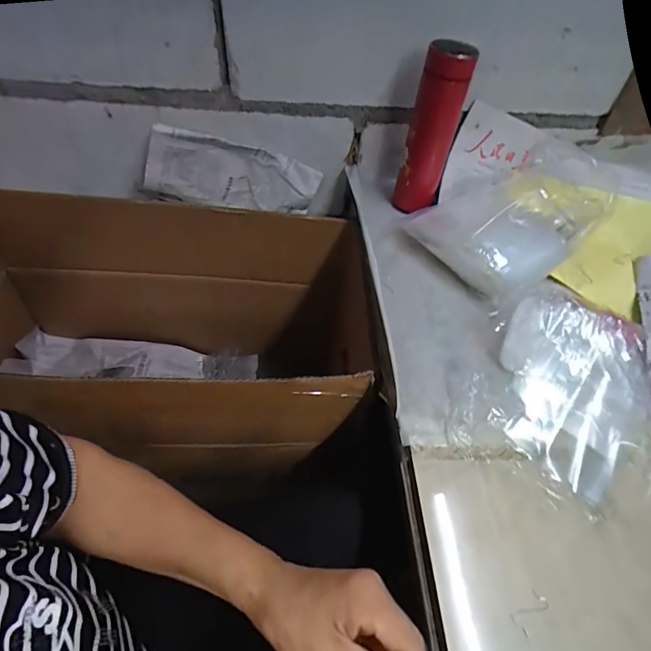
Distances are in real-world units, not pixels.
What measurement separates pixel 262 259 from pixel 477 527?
538 mm

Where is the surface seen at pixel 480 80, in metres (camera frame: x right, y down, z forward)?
(0.245, -0.389, 0.678)

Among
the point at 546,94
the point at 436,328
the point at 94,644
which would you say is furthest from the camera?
the point at 546,94

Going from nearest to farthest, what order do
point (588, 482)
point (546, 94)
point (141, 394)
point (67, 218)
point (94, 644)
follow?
point (94, 644) < point (588, 482) < point (141, 394) < point (67, 218) < point (546, 94)

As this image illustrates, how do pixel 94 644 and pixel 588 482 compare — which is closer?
pixel 94 644

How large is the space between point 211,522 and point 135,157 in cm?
57.4

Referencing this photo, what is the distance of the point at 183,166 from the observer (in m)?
0.67

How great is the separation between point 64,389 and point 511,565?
468 millimetres

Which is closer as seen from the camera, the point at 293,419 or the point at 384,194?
the point at 293,419

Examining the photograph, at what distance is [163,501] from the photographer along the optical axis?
1.152ft

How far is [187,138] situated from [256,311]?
0.35m

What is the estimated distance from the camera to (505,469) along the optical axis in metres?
0.42

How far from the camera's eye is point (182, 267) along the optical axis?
78.3 centimetres

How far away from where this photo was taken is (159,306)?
0.82 meters

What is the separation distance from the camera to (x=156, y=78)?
58.1 cm

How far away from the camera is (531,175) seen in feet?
2.20

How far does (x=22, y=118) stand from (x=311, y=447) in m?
0.62

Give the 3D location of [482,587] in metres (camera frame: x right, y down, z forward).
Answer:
(0.130, 0.217, 0.353)

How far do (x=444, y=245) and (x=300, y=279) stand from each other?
0.32 m

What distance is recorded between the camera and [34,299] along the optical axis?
77.3 centimetres

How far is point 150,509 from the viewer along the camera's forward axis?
0.35 meters

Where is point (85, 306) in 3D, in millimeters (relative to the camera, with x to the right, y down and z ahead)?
(-452, -37, 804)

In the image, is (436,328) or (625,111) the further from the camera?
(625,111)
